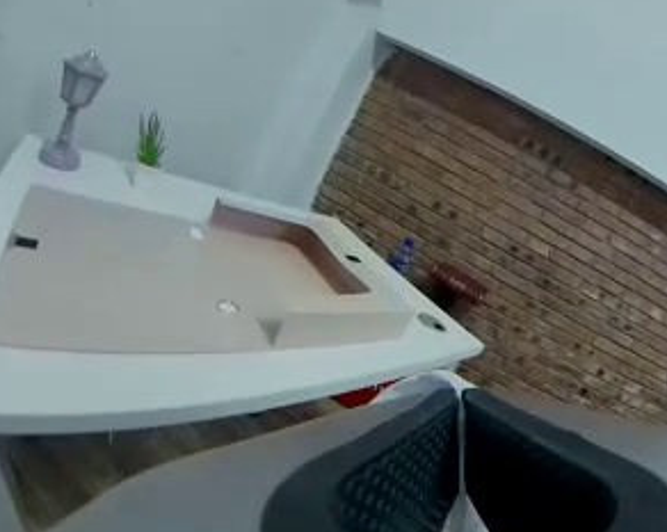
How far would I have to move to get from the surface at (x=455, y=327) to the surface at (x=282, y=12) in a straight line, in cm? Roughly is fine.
105cm
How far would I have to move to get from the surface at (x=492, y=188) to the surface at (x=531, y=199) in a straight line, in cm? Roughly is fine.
16cm
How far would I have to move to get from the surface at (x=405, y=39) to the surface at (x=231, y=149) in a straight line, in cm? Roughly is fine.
74cm
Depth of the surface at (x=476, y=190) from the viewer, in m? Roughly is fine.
1.23m
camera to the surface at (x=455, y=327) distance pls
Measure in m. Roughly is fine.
0.69m
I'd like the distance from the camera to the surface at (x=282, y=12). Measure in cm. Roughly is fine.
95cm
